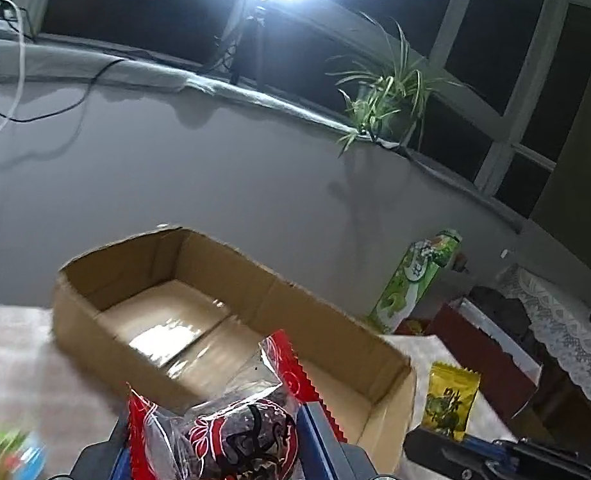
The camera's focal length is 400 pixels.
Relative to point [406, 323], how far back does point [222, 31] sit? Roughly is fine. ~32 centimeters
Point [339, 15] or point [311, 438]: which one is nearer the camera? point [311, 438]
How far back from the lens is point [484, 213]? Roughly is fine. ~105 centimeters
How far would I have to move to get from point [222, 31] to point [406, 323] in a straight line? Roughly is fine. ~114 centimeters
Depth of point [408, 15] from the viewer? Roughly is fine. ~148 centimeters
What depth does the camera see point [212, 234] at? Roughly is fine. ~75 centimeters
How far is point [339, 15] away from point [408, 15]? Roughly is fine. ~36 centimeters
